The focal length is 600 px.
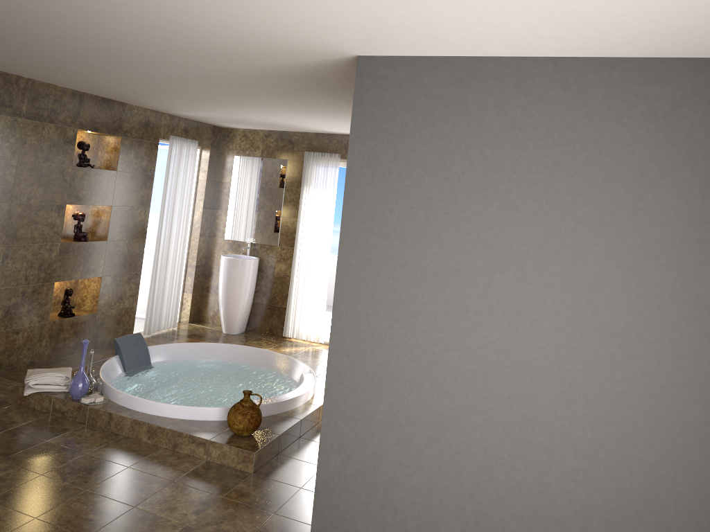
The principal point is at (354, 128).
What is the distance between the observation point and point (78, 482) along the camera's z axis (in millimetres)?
3403

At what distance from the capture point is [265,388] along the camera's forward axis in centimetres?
506

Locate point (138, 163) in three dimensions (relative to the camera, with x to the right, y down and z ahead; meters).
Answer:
(-2.34, 0.38, 6.47)

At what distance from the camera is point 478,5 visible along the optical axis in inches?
87.3

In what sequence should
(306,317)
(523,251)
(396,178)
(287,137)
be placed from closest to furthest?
(523,251), (396,178), (306,317), (287,137)

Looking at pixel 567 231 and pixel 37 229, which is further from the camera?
pixel 37 229

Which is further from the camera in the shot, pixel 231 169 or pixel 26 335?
pixel 231 169

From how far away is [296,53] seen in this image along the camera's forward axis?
3270 millimetres

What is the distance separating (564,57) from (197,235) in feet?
19.3

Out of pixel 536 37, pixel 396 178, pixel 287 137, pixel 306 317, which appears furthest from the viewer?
pixel 287 137

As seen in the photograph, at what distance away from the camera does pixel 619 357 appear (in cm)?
255

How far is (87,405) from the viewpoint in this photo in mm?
4211

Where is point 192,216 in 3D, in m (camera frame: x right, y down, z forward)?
(-2.07, 1.13, 7.64)

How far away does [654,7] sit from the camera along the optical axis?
6.77 ft

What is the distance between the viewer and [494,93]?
2893 mm

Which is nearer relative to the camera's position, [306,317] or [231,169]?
[306,317]

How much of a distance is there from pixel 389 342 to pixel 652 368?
3.77ft

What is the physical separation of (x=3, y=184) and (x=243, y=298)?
10.1 feet

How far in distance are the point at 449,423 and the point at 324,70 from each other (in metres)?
2.02

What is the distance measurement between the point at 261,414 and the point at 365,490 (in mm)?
1349

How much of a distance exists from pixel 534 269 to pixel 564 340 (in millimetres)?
321

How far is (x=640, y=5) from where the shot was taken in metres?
2.05

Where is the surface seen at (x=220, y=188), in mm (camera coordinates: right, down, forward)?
(-1755, 778, 7798)
